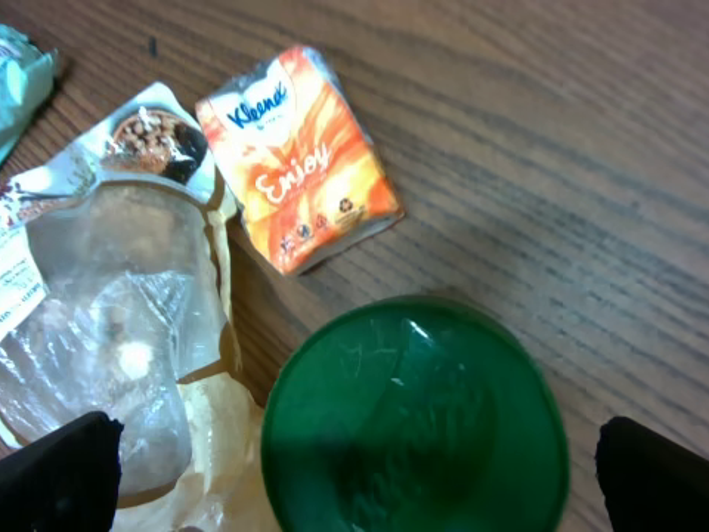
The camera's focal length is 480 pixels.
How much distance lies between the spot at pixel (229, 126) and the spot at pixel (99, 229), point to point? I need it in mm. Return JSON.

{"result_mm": 60}

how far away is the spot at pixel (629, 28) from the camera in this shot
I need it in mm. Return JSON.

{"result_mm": 174}

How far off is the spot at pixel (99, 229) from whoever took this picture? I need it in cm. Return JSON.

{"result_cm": 17.4}

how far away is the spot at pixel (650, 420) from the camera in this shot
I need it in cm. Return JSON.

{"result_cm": 16.4}

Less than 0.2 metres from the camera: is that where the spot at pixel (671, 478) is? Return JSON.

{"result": true}

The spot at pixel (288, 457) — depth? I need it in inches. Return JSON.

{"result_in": 4.2}

